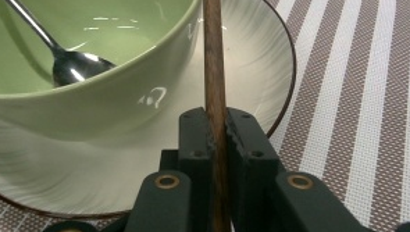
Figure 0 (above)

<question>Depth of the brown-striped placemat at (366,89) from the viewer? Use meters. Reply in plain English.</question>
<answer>The depth of the brown-striped placemat at (366,89) is 0.181 m.</answer>
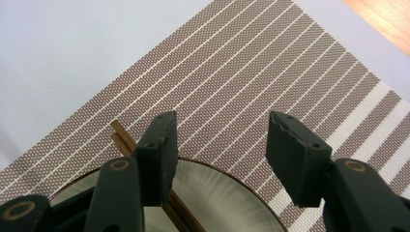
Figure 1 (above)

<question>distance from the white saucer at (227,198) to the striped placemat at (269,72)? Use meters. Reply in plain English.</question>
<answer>The distance separating the white saucer at (227,198) and the striped placemat at (269,72) is roughly 0.107 m.</answer>
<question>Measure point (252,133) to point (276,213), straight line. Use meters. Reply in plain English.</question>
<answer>The vector from point (252,133) to point (276,213) has a length of 0.062 m.</answer>
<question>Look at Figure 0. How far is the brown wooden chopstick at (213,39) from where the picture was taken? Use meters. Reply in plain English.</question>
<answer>The image puts the brown wooden chopstick at (213,39) at a depth of 0.109 m.</answer>
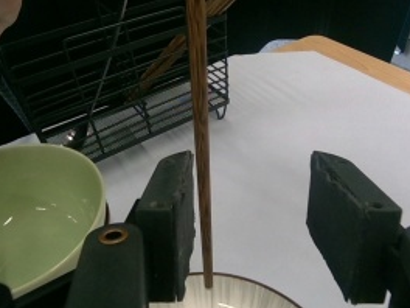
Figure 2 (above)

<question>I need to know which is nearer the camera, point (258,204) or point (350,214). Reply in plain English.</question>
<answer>In the comparison between point (258,204) and point (350,214), the closer to the camera is point (350,214).</answer>
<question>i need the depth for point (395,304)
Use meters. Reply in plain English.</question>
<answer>Along the camera's viewing axis, point (395,304) is 0.067 m out.</answer>
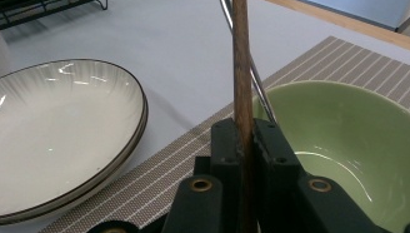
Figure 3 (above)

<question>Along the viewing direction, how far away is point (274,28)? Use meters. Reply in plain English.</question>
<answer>Point (274,28) appears at a camera distance of 0.411 m.</answer>
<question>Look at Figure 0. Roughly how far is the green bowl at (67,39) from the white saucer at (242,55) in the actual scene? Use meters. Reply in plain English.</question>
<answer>The green bowl at (67,39) and the white saucer at (242,55) are 0.109 m apart.</answer>
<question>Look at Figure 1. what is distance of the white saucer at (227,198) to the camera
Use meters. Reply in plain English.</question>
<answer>From where the picture was taken, the white saucer at (227,198) is about 0.133 m away.</answer>
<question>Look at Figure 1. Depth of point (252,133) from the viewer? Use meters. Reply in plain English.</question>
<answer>The z-distance from the camera to point (252,133) is 0.166 m.</answer>
